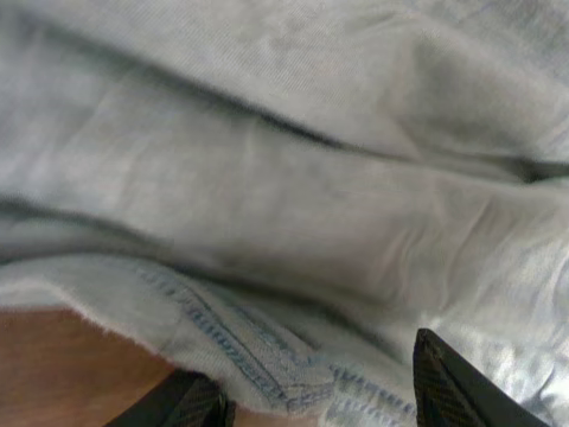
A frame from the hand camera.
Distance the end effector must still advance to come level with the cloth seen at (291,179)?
0.6in
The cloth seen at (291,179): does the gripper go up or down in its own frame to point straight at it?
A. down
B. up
B. up
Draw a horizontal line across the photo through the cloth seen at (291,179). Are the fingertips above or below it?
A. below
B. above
A. below
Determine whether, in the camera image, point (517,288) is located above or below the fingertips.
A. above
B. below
A. above
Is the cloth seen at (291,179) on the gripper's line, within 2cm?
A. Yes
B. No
B. No
